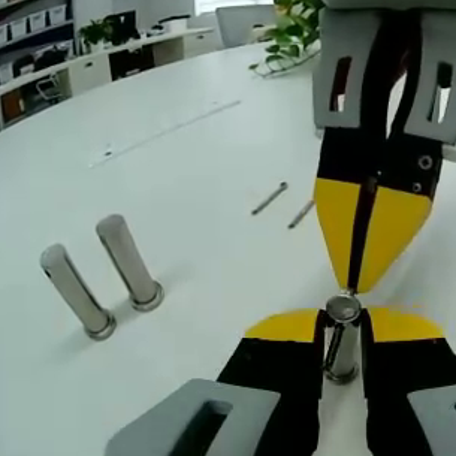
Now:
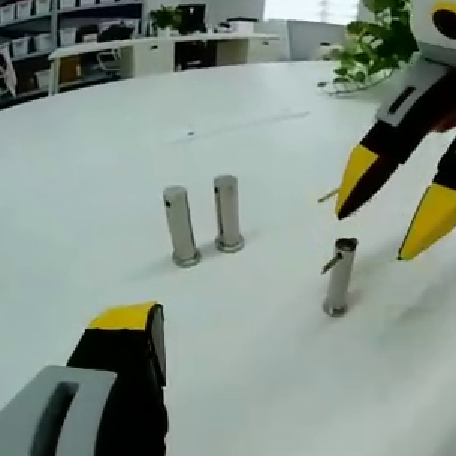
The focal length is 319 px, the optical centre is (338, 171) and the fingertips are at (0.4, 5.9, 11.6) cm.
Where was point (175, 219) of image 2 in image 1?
[63, 287]
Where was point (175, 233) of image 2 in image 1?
[73, 303]
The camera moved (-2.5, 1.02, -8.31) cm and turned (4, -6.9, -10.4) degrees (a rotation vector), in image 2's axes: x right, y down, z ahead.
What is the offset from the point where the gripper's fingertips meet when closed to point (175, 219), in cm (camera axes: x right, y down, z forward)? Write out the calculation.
Match in image 1: (63, 287)
Lens distortion: too large to triangulate
Depth ~ 21.6 cm
Right of the camera ~ -12.3 cm
Down from the camera ~ 3.6 cm
Offset = (right, down, depth) - fingertips = (-12.3, 3.6, 21.6) - (0.4, 5.9, 11.6) = (-12.7, -2.3, 10.0) cm
Would closing now pinch that exact spot? no
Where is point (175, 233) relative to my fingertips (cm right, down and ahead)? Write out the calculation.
Match in image 1: (73, 303)
Lens distortion: too large to triangulate
Depth ~ 22.1 cm
Right of the camera ~ -12.6 cm
Down from the camera ~ 4.8 cm
Offset = (right, down, depth) - fingertips = (-12.6, 4.8, 22.1) - (0.4, 5.9, 11.6) = (-13.0, -1.1, 10.5) cm
Would closing now pinch that exact spot? no
